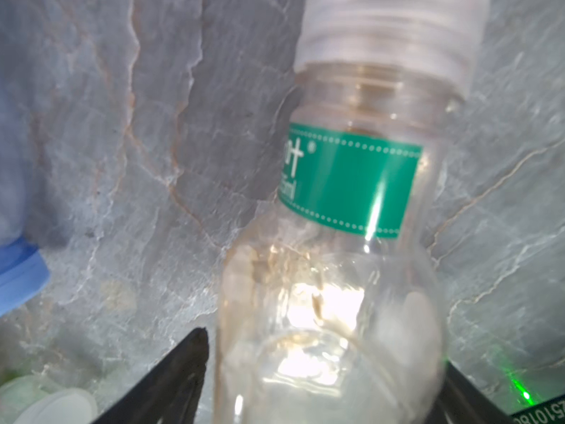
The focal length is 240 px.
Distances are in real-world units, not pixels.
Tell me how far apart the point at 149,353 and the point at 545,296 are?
0.658ft

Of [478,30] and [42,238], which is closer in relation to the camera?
[478,30]

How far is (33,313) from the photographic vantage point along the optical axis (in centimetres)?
15.2

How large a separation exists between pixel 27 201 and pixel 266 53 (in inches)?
4.95

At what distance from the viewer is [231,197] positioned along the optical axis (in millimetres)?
101

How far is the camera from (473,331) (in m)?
0.106

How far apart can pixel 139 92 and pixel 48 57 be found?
0.110 ft

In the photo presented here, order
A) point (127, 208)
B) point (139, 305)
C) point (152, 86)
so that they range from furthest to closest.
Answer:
1. point (139, 305)
2. point (127, 208)
3. point (152, 86)

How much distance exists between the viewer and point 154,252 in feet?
0.392

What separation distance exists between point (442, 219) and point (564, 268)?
0.054m

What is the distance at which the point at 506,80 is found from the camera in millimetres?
68

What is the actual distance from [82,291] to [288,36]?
15.4cm

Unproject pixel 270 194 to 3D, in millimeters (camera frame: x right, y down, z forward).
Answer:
(-4, -7, 97)

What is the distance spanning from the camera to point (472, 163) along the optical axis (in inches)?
3.10

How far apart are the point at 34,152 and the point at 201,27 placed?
3.50 inches

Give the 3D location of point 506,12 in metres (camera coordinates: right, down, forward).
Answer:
(0.065, -0.054, 0.062)

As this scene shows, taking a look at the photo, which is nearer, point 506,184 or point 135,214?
point 506,184

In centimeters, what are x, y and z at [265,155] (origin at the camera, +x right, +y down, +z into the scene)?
(-0.6, -2.0, 9.2)

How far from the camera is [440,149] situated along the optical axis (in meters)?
0.079

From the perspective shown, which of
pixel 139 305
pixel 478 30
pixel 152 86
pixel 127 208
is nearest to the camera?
pixel 478 30

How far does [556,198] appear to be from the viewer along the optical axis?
78 millimetres

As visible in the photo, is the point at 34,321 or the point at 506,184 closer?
the point at 506,184

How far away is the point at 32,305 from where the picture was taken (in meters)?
0.149
